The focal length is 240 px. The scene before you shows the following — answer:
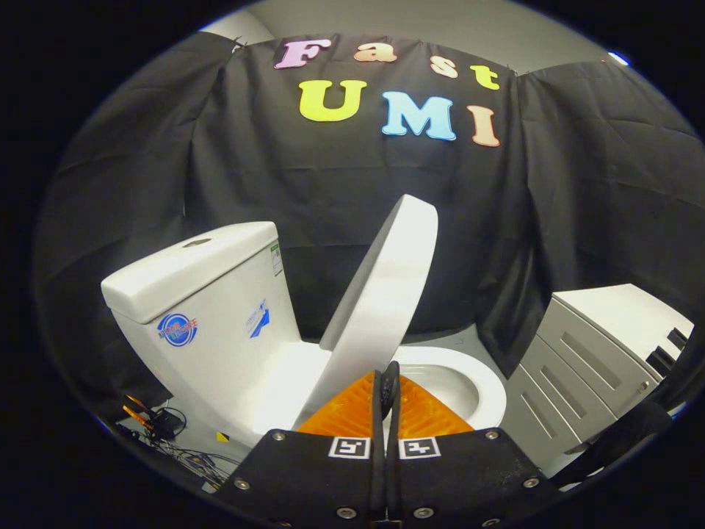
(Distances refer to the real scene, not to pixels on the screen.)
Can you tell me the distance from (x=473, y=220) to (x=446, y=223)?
0.518 feet

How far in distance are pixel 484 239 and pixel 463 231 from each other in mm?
143

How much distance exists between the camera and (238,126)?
0.891 metres

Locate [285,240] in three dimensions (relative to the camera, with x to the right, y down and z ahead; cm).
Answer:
(-30.5, -12.4, 105.6)

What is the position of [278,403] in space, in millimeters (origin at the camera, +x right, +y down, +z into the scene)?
(-136, 264, 330)

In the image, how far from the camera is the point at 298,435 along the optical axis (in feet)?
0.219

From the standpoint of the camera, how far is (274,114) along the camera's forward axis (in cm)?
90.9

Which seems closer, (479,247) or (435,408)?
(435,408)

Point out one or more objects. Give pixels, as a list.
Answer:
- white lid [383, 286]
- seat ring [490, 389]

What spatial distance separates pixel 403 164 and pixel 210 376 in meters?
1.125

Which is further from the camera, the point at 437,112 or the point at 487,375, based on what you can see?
the point at 437,112

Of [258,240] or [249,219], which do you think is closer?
[258,240]

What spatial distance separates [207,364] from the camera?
222 millimetres

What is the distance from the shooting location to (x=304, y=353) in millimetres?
475

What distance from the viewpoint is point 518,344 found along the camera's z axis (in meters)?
0.964

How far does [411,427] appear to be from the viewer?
0.076 meters

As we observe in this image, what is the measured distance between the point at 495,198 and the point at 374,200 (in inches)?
26.01

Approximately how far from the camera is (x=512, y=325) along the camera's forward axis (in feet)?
3.370
